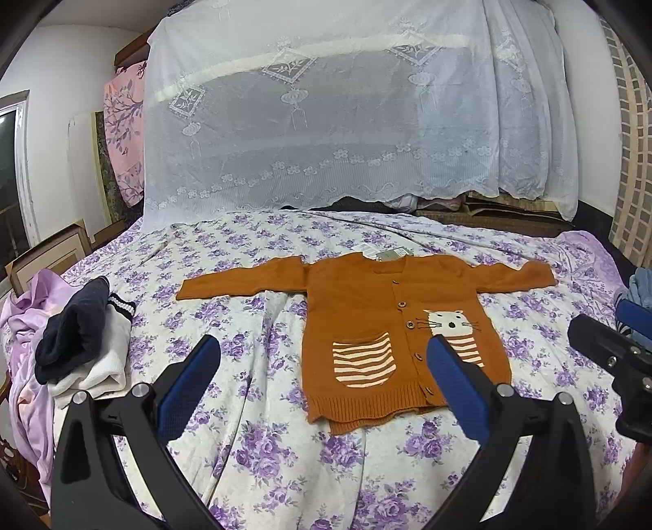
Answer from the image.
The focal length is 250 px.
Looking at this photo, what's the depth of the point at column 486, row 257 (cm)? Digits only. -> 52.2
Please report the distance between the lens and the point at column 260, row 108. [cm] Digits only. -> 75.8
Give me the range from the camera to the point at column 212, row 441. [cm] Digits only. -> 20.5
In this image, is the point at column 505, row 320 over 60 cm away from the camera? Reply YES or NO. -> NO
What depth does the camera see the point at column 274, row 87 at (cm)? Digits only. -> 71.6
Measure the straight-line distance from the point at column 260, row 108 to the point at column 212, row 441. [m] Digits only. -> 0.952
